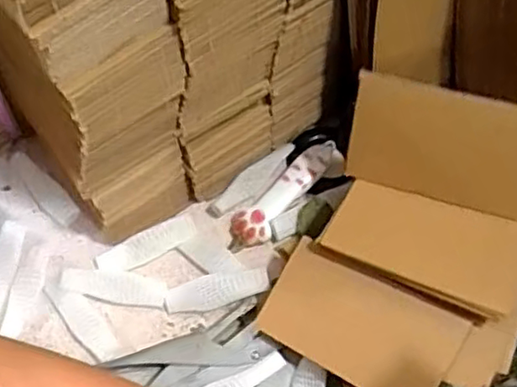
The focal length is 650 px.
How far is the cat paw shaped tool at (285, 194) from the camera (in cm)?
56.4
